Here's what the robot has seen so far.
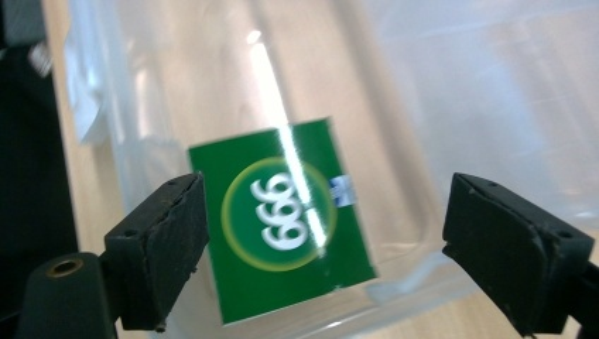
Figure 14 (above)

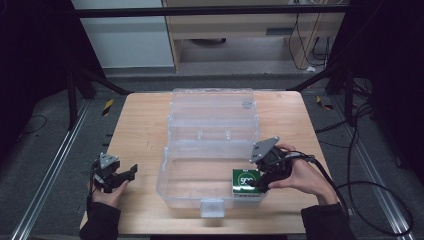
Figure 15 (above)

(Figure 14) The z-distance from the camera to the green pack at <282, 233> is 207 mm.
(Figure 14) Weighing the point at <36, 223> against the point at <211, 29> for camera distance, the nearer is the point at <36, 223>.
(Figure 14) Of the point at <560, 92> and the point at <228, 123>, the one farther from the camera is the point at <560, 92>.
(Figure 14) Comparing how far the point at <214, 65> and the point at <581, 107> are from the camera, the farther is the point at <581, 107>.
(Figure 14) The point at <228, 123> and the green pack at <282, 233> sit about 99 mm from each other.
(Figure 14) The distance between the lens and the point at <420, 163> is 260 mm.
